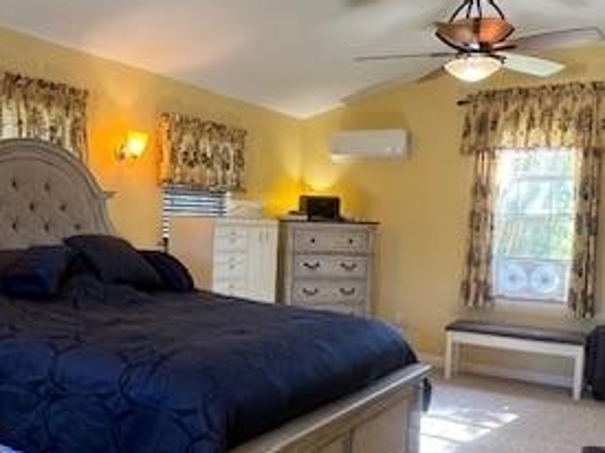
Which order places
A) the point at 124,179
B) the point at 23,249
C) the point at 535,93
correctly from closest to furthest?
1. the point at 23,249
2. the point at 124,179
3. the point at 535,93

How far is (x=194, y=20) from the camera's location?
13.5ft

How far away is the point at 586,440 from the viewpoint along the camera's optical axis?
4141mm

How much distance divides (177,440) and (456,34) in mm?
2450

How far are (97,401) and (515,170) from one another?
459cm

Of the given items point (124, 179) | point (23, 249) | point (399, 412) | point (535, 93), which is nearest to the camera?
point (399, 412)

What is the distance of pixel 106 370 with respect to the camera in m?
2.16

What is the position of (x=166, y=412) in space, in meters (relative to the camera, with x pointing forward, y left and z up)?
(1.99, 0.43, -0.59)

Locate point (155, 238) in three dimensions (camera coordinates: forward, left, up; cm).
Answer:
(485, 112, -10)

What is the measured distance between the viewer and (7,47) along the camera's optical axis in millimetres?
3752

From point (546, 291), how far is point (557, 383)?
0.78 meters

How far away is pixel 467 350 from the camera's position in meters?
6.02

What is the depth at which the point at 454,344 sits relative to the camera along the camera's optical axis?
5750 millimetres

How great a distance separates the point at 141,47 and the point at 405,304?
3431 millimetres

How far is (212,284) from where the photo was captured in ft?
16.4

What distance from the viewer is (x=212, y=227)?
4933mm

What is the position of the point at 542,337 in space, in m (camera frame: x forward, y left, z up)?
(5.26, -1.88, -0.89)

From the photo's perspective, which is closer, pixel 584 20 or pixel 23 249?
pixel 23 249

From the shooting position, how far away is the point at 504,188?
5.85 m

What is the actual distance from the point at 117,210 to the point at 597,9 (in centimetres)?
343

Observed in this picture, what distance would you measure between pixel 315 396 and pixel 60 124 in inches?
100

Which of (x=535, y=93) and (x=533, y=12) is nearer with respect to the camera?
(x=533, y=12)

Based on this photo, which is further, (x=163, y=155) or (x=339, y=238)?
(x=339, y=238)
